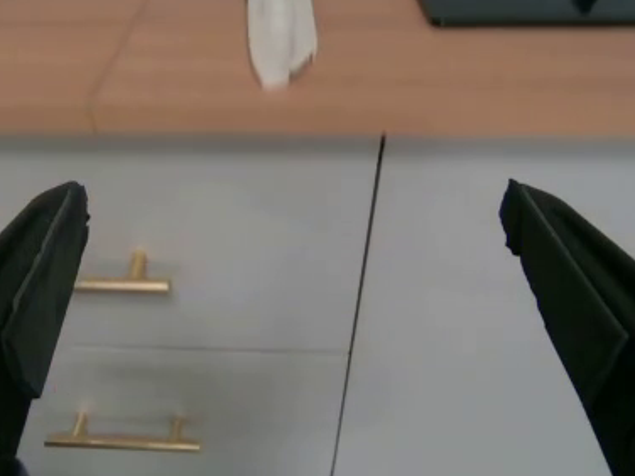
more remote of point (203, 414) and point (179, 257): Point (203, 414).
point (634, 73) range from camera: 35.0 cm.
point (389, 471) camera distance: 71.6 cm.
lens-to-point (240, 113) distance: 29.4 cm.
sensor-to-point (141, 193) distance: 34.9 cm.
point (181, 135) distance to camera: 30.1 cm.
